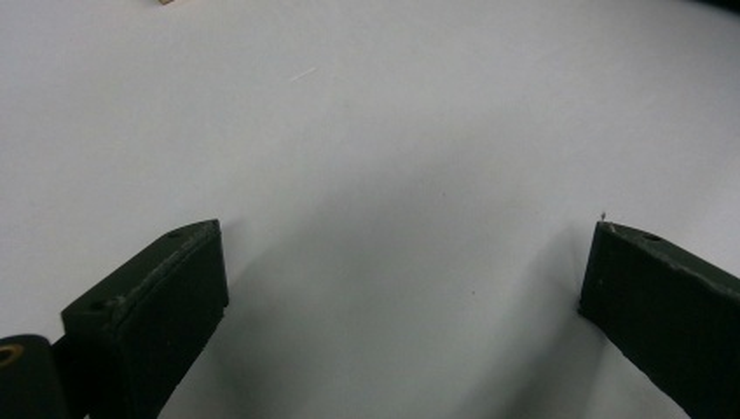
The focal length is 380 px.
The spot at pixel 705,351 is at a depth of 6.1 cm.
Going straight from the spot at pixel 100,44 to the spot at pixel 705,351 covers 19.5 cm.
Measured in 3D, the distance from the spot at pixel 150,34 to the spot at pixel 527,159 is 14.5 cm.
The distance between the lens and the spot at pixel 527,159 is 11.9 cm.
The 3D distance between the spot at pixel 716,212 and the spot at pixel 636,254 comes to 6.5 cm.
